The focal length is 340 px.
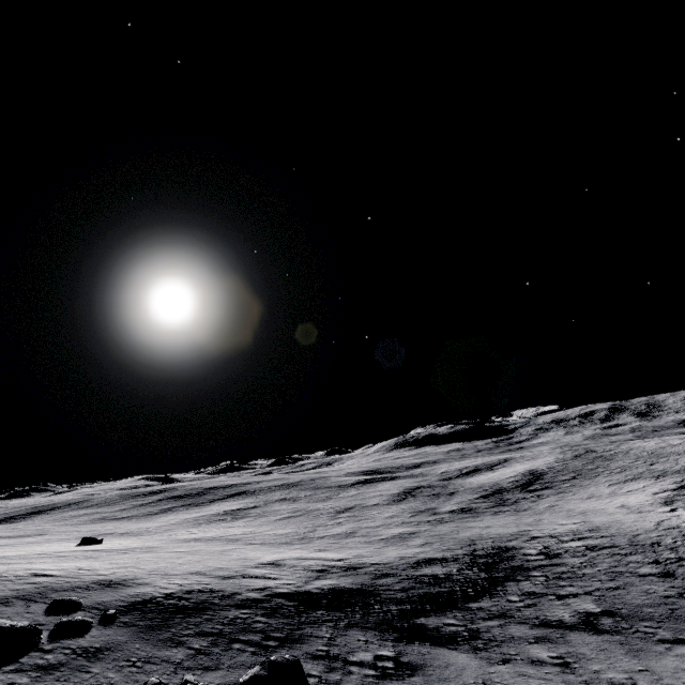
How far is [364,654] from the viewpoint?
12305 millimetres

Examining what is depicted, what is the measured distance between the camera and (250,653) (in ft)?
38.6

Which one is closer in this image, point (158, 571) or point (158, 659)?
point (158, 659)

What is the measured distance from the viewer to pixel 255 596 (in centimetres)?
1653

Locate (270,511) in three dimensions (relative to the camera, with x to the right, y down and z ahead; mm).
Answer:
(-11470, 26763, 54375)

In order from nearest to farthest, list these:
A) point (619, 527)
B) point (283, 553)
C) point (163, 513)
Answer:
1. point (283, 553)
2. point (619, 527)
3. point (163, 513)

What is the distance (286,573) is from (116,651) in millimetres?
11079

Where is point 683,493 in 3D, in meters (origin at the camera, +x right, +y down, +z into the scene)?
(34.06, 15.13, 34.22)

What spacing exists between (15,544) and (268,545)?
2959cm

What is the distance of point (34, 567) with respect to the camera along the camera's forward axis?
58.7ft

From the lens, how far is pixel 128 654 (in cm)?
1089

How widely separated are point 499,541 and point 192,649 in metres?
23.9

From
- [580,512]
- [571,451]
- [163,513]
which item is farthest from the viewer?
[571,451]

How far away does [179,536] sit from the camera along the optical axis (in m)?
37.6

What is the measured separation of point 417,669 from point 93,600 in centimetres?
1315

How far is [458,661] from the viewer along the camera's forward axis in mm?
12352

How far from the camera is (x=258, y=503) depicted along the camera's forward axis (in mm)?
64125

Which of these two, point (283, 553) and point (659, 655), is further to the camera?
point (283, 553)

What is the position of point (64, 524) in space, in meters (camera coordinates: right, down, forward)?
(-48.23, 31.69, 59.47)

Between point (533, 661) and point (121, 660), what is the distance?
1404 cm

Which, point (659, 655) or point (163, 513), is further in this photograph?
point (163, 513)

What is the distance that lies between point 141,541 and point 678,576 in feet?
141

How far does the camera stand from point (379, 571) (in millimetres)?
21641
